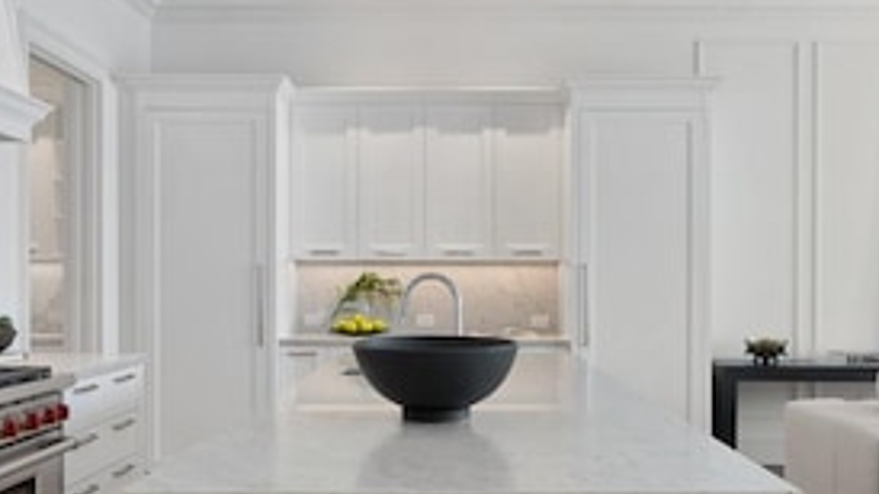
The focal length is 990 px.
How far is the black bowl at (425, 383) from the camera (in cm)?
177.4
